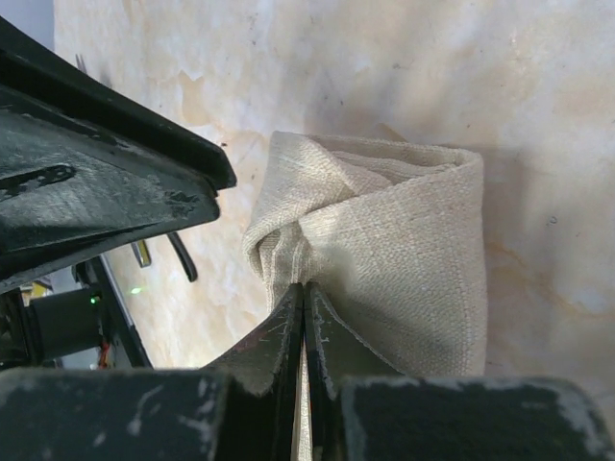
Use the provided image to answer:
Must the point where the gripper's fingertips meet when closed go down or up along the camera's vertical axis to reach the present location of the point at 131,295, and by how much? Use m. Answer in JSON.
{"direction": "down", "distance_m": 0.038}

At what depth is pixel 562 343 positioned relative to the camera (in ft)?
0.323

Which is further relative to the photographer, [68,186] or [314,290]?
[314,290]

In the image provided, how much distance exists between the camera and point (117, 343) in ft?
1.312

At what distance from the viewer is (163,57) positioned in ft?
0.815

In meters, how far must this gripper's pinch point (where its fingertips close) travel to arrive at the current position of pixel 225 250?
0.088

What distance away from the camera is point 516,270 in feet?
0.344

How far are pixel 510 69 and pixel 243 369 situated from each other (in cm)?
9.1

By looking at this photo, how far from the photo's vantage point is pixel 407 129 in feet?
0.406

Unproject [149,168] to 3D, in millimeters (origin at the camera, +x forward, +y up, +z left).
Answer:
(101, 15, 38)

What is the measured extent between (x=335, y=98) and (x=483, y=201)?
64 millimetres

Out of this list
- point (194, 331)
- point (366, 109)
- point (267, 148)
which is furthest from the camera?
point (194, 331)

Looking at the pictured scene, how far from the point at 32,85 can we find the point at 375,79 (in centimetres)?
9.5

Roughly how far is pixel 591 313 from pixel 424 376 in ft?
0.144

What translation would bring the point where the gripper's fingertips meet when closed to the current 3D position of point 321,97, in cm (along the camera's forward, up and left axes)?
(0.1, 6.9, -0.6)

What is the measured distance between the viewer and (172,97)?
24.8 centimetres

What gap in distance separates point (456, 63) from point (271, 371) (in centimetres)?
9.0

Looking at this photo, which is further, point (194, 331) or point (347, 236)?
point (194, 331)

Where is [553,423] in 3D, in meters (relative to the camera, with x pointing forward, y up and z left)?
(0.031, -0.015, -0.019)

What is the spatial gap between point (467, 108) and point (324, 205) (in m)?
0.047

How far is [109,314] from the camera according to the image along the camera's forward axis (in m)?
0.410

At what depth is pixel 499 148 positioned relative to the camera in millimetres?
104

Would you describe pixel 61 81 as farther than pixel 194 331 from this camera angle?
No

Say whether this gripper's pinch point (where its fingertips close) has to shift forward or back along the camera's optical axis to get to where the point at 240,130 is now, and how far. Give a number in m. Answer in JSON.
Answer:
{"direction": "forward", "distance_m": 0.046}

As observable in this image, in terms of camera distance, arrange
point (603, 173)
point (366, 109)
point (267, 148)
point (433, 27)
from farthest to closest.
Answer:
point (267, 148)
point (366, 109)
point (433, 27)
point (603, 173)

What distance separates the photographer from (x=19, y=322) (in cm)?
37.4

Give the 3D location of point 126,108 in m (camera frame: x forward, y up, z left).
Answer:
(0.111, 0.033, 0.048)
